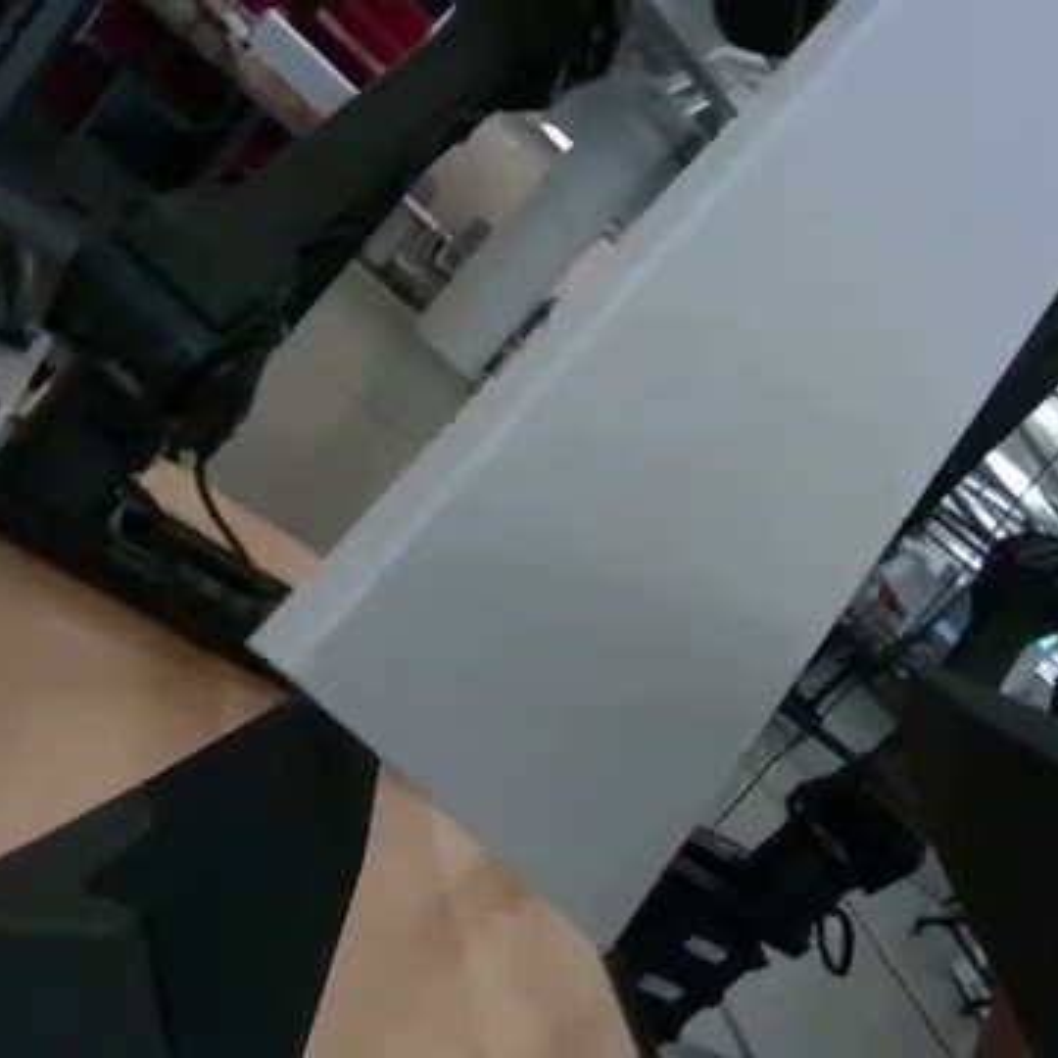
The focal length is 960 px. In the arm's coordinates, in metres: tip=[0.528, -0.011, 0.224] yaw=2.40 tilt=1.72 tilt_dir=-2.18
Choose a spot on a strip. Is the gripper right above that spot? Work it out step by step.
Strip: pixel (786, 442)
Spot straight below the gripper: (644, 703)
Error right in the image ≈ -0.008 m (measured parallel to the ground, though from here the point appears right of the landing spot)
Error up in the image ≈ 0.004 m
Image right, in the arm's axes = (cos(yaw), sin(yaw)) = (cos(2.40), sin(2.40)) = (-0.737, 0.675)
Image up, in the arm's axes = (-sin(yaw), cos(yaw)) = (-0.675, -0.737)
Move = error right * image right + error up * image up = -0.008 * (-0.737, 0.675) + 0.004 * (-0.675, -0.737) = (0.003, -0.008) m
Goal = tip + move = (0.528, -0.011) + (0.003, -0.008) = (0.531, -0.019) m
Length of the move = sqrt(0.003^2 + (-0.008)^2) = 0.009 m
Lined up (within 0.02 m)? 0.009 < 0.02, so yes
